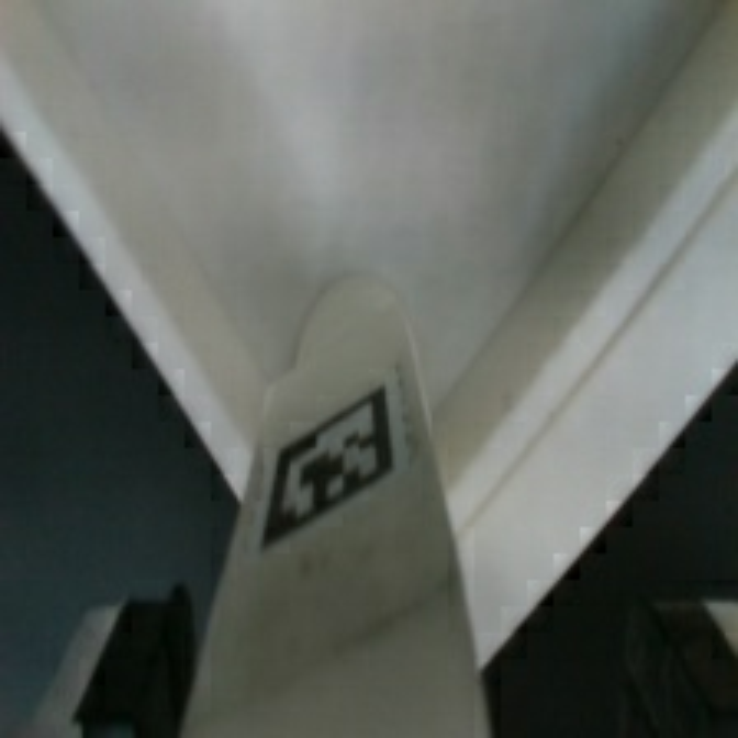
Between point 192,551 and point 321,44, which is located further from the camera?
point 192,551

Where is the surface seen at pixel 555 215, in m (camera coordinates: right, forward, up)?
(0.048, 0.138, 0.022)

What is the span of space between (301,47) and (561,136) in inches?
2.65

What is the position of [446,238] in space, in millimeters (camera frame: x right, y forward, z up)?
(19, 138, 19)

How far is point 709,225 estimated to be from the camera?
0.114 meters

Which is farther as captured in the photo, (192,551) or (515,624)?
(192,551)

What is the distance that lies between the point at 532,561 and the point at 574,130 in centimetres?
6.3

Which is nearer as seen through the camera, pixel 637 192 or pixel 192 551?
pixel 637 192

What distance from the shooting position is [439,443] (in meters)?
0.139

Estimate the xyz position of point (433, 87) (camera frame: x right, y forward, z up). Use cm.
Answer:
(1.5, 13.1, 3.9)

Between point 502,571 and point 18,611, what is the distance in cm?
13.7

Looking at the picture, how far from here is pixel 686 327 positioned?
118mm

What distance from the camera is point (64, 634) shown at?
0.153 metres

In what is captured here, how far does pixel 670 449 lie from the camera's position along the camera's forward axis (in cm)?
15.3

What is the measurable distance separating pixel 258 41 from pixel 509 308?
0.075m

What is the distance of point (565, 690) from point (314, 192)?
0.117 m

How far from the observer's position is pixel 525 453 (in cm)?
12.1

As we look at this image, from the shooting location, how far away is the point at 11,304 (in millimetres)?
135

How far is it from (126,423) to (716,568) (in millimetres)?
177

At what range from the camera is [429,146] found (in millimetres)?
133

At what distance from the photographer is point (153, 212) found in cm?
13.0
